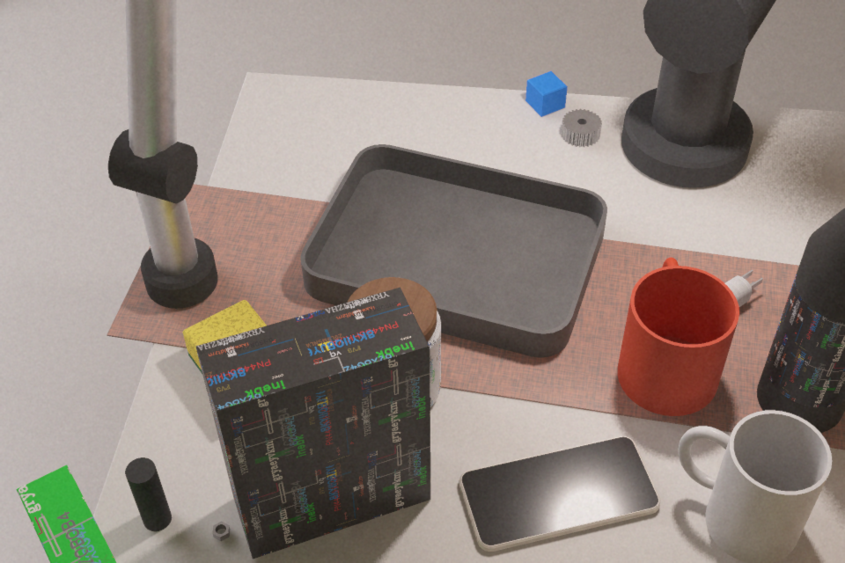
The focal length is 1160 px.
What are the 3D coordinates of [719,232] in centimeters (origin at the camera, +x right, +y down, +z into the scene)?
(30.0, -4.9, 117.1)

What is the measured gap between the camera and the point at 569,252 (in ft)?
3.77

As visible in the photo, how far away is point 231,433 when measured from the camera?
803mm

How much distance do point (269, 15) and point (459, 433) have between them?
1.93m

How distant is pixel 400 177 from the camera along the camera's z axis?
4.011 feet

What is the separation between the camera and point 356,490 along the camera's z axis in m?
0.92

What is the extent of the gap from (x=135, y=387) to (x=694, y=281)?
1.26 metres

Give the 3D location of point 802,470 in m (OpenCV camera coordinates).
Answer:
(0.301, 0.150, 0.919)

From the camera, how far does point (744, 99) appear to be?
251.4 centimetres

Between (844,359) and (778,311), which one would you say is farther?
(778,311)

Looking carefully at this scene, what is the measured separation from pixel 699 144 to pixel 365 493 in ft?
1.75

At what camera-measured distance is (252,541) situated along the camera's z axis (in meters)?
0.91

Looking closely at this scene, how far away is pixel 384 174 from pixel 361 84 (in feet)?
0.52

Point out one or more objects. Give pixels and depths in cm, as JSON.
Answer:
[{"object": "box", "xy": [323, 419], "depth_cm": 83.0}, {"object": "tray", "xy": [461, 244], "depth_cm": 115.6}]

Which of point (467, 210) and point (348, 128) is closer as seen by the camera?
point (467, 210)

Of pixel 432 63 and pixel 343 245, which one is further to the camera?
pixel 432 63

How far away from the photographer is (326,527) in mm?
939

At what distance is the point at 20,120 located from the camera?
8.171 ft
